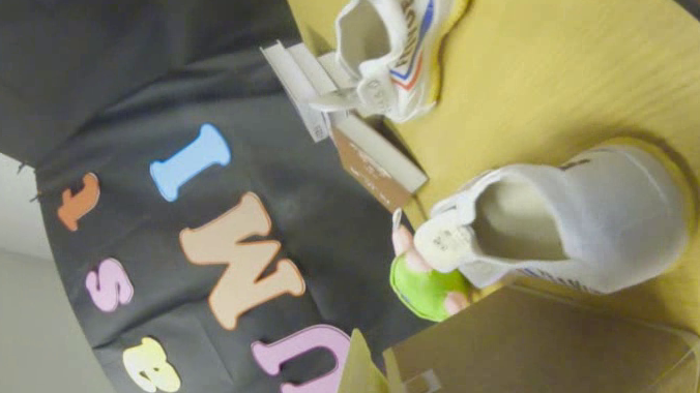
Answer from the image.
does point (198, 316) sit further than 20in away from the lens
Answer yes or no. yes
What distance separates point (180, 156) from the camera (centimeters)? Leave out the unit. 108.9
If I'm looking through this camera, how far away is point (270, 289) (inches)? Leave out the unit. 38.6
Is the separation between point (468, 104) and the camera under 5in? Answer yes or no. no
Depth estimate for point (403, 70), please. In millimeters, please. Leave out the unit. 238
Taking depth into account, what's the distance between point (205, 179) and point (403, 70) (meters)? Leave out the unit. 0.978
